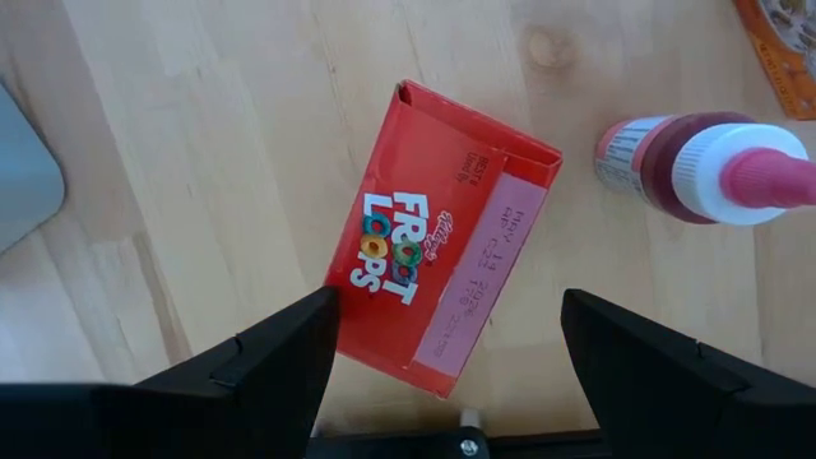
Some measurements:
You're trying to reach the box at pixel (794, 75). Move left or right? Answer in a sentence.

The box at pixel (794, 75) lies to the gripper's right.

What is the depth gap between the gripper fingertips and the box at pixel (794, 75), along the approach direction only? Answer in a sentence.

For the fingertips to be even with the box at pixel (794, 75), the arm must advance 8.6 centimetres.

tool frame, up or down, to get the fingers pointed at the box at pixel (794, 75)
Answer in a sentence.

In gripper coordinates, the vertical direction toward the box at pixel (794, 75) is up.

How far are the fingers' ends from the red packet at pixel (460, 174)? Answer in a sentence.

The straight-line distance between the gripper tips and the red packet at pixel (460, 174) is 3.6 centimetres.

